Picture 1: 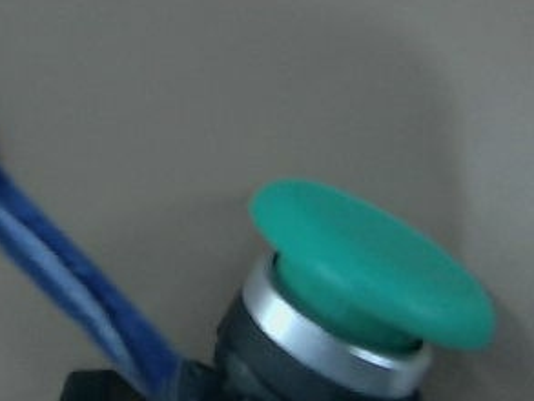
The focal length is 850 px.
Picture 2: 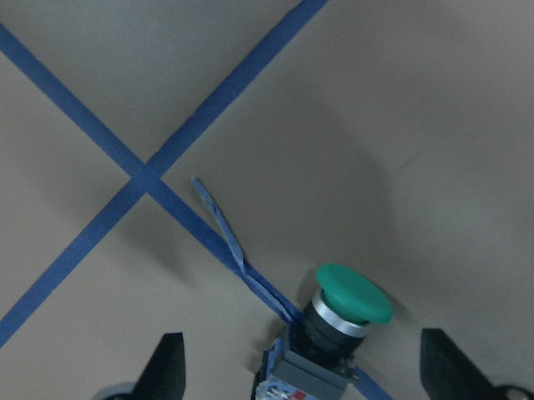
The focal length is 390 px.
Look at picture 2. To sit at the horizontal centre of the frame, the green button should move left.
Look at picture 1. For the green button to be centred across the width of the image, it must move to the left.
